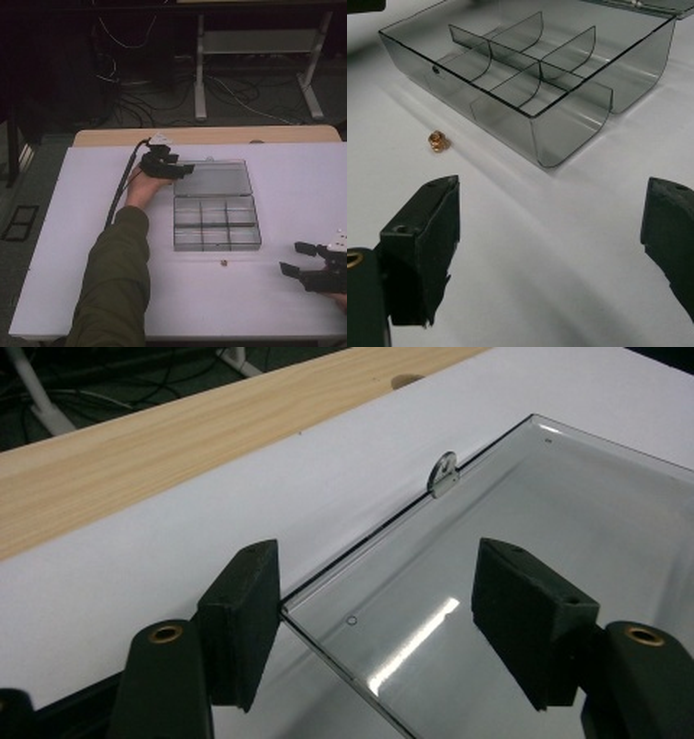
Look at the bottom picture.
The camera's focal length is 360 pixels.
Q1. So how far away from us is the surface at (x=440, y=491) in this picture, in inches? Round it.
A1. around 7in

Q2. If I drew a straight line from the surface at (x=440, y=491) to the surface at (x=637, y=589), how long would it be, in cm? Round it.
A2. around 10cm

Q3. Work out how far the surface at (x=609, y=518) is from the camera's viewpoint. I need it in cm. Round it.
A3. around 20cm

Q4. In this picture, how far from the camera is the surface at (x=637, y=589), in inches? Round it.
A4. around 7in

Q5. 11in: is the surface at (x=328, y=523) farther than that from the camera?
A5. no

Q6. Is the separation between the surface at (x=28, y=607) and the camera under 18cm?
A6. yes

